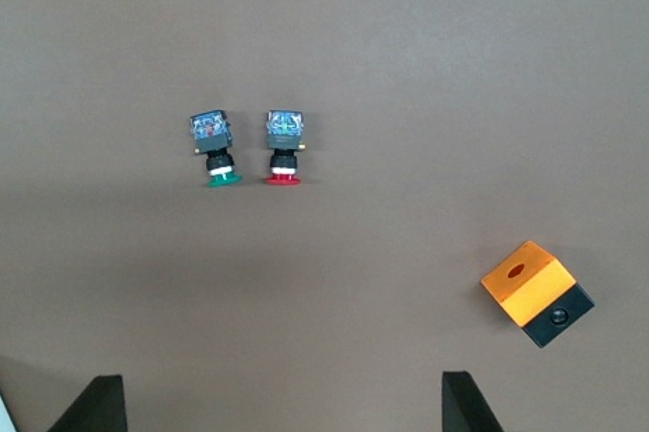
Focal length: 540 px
Q1. How far left or right should I steer the arm to line up with the orange box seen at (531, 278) (millimeters)? Roughly is fine. Spell it out.
A1. right: two hundred twenty-four millimetres

Q2. Along the gripper's pointing direction, would the orange box lie beyond a 500 millimetres advance? Write 1 for yes and 0 for no.
A2. 0

